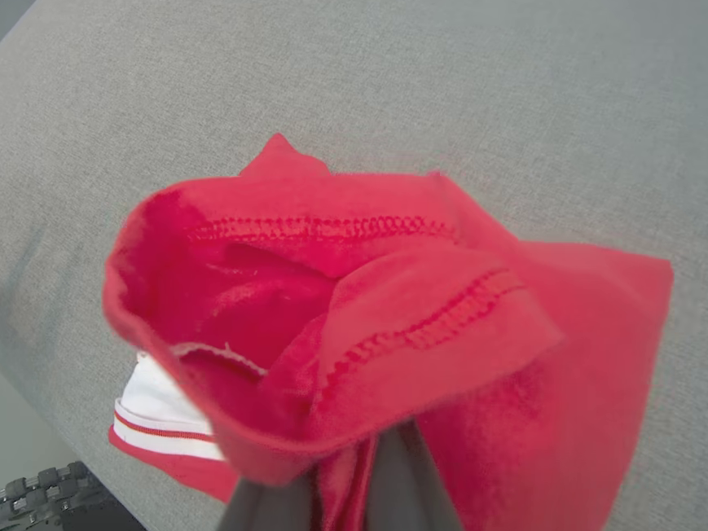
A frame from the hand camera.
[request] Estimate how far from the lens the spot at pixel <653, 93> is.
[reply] 8.7 inches
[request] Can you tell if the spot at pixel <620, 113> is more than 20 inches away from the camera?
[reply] No
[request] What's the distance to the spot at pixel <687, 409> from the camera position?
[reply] 6.7 inches
